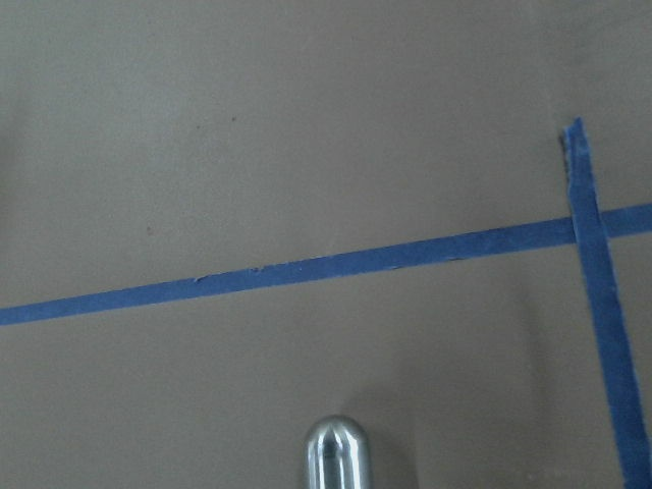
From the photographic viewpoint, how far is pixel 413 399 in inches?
7.19

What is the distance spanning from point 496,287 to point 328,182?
8.4 centimetres

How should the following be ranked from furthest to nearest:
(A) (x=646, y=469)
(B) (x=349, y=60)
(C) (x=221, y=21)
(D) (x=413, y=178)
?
(C) (x=221, y=21)
(B) (x=349, y=60)
(D) (x=413, y=178)
(A) (x=646, y=469)

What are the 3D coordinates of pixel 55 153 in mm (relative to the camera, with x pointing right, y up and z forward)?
(-162, 56, 283)

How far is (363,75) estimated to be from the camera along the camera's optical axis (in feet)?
0.708

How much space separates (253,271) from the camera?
0.219 metres

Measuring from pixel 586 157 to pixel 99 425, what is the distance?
0.249m

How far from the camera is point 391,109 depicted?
20.8cm

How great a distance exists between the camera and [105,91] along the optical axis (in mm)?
276

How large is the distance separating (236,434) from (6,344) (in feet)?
0.519

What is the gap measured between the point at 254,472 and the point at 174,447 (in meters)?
0.042

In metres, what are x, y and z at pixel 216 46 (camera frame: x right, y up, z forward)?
(-0.058, 0.107, 0.251)

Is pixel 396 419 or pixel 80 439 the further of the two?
pixel 80 439

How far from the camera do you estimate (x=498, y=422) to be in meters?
0.170

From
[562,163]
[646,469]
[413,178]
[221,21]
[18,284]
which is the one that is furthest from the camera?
[18,284]

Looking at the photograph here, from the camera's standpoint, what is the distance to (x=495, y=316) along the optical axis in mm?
177

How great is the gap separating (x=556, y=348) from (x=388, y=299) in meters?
0.063

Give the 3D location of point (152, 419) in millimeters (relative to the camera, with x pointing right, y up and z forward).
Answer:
(-83, -82, 225)

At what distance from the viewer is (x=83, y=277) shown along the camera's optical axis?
25.7 centimetres

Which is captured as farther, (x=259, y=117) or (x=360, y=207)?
(x=259, y=117)

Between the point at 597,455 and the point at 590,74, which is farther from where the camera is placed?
the point at 590,74

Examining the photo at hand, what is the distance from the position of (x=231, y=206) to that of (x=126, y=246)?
0.065 m

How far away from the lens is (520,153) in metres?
0.184
